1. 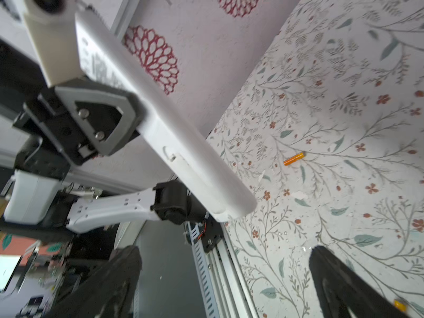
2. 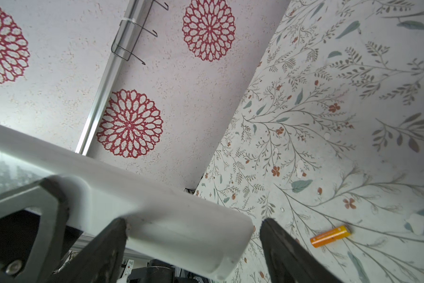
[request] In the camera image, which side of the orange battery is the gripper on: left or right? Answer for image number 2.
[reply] left
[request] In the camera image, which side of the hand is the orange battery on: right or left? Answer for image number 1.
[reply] right
